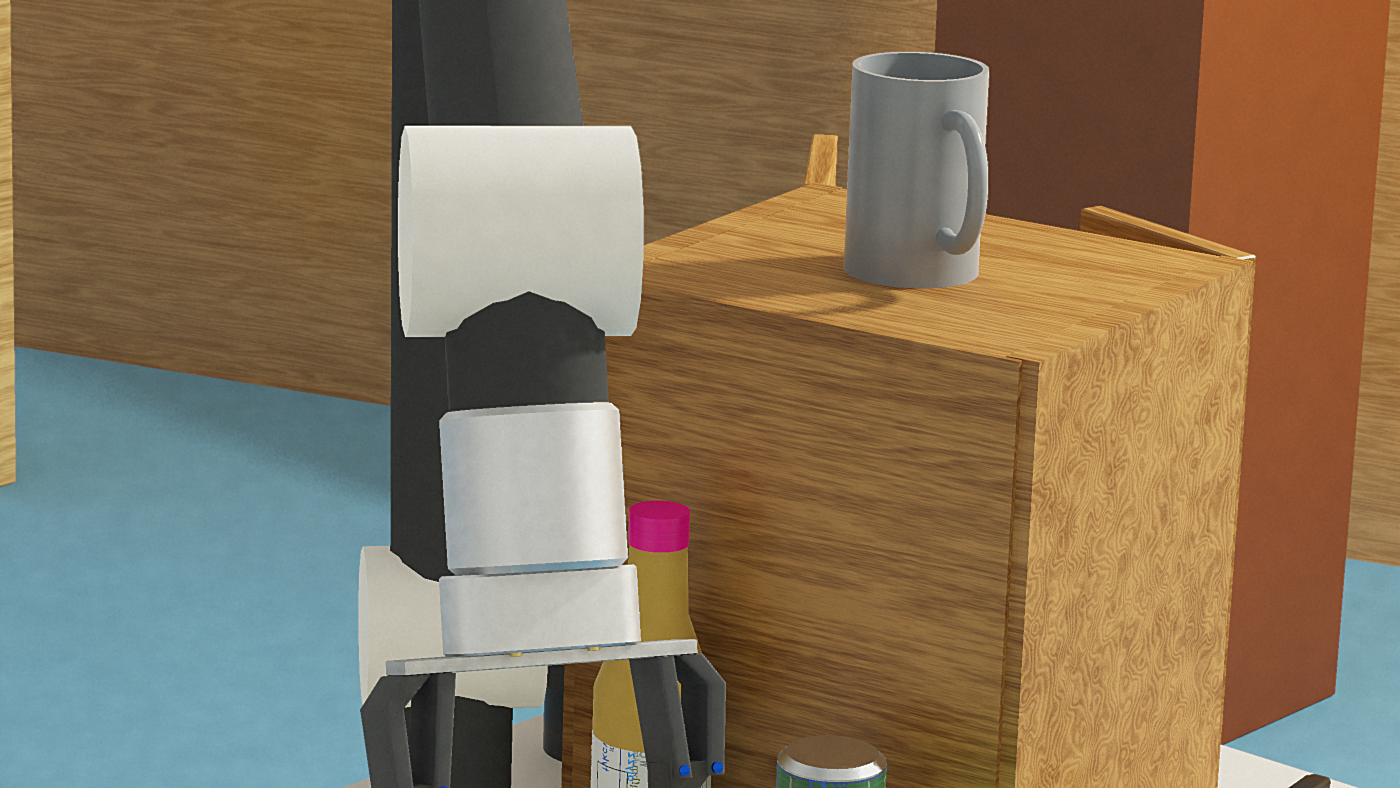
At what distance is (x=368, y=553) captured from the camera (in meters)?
2.210

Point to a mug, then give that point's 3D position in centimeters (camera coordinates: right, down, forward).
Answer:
[916,169], at (10.7, -11.1, 218.4)

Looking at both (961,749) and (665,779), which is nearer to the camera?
(665,779)

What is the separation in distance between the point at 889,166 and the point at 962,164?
37mm

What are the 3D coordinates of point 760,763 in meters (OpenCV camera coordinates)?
(0.030, 0.186, 2.214)

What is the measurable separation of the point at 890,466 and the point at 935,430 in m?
0.033

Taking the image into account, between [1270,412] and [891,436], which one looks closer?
[891,436]

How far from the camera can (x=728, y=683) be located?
221.3cm

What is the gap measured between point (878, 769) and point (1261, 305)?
2411 millimetres

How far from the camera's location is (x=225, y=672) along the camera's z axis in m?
4.699

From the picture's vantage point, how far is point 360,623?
2247 millimetres

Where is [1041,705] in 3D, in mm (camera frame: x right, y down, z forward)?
(167, 152, 2150)

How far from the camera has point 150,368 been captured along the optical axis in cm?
578.1

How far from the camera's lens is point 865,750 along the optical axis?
83.68 inches

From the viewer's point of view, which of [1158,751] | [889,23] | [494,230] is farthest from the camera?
[889,23]

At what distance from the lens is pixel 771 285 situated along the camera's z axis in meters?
2.198

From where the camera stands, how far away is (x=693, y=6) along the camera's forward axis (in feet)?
17.537

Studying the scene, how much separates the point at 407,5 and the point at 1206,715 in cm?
57.2
